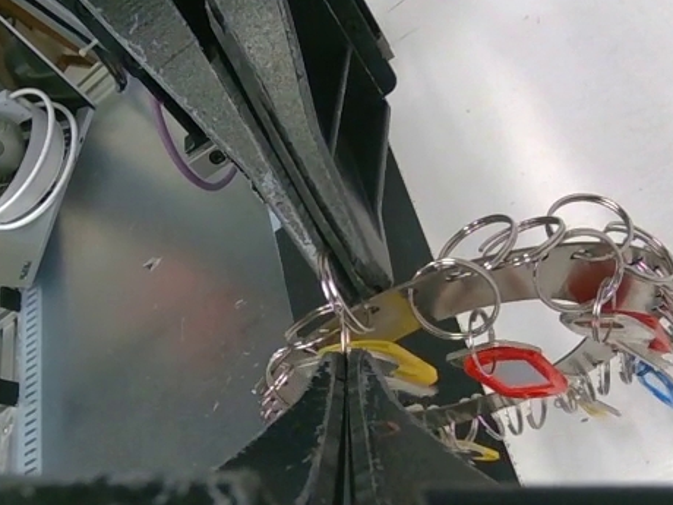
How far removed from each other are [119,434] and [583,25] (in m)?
0.524

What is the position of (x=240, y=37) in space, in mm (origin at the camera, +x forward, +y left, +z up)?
(158, 23, 52)

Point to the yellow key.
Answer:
[400,356]

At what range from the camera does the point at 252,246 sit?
576 mm

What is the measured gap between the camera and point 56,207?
774 millimetres

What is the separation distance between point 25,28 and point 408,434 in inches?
33.06

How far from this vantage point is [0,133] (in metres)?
0.822

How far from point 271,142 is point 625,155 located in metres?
0.321

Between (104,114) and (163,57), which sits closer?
(163,57)

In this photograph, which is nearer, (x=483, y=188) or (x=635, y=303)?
(x=635, y=303)

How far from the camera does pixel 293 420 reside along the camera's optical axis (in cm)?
9.8

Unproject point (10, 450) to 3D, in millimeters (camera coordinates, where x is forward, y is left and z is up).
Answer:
(677, 352, -214)

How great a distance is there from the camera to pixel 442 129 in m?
0.501

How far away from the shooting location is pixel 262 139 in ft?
0.529

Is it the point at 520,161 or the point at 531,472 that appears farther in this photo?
the point at 520,161

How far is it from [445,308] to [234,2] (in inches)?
3.59

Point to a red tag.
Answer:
[508,372]

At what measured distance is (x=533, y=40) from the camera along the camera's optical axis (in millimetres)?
484

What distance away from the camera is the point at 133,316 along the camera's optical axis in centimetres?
63.7
